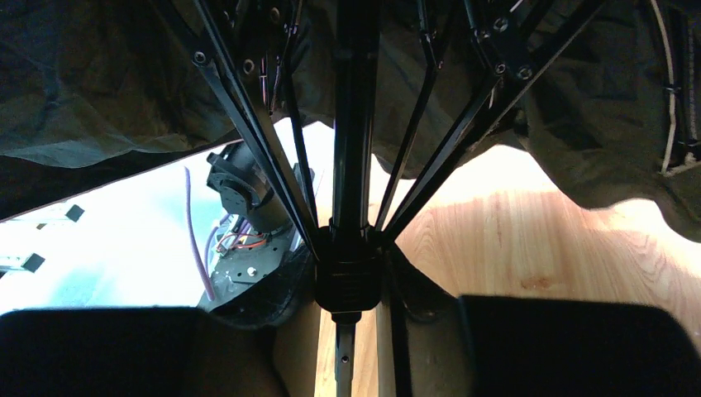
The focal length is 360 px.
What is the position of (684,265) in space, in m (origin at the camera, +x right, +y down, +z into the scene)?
(0.310, 0.063, 0.322)

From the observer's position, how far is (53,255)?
2.112ft

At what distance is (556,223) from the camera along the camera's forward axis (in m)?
0.387

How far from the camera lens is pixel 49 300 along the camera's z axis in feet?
1.879

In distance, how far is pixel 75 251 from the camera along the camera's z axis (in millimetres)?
636

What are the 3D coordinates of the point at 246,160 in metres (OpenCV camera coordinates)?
(-0.116, -0.042, 0.411)

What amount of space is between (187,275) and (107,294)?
0.466 feet

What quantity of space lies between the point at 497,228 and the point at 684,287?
0.537ft

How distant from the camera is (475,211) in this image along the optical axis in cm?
43.0

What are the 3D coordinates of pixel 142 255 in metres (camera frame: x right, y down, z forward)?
(-0.334, 0.097, 0.575)

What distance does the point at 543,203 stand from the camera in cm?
40.7

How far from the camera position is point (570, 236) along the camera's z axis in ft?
1.222

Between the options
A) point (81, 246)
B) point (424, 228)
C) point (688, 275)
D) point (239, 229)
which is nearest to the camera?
point (688, 275)

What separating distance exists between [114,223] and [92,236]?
0.143ft

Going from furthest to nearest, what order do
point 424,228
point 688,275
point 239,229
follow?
point 239,229, point 424,228, point 688,275

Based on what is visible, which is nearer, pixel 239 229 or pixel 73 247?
pixel 239 229

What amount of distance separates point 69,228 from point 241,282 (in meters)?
0.468

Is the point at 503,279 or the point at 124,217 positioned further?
the point at 124,217

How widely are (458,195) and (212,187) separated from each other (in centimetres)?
30.5

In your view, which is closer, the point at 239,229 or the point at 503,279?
the point at 503,279

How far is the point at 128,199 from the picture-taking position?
69.5cm

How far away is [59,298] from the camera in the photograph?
0.567 m

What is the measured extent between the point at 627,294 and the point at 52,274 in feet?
2.714
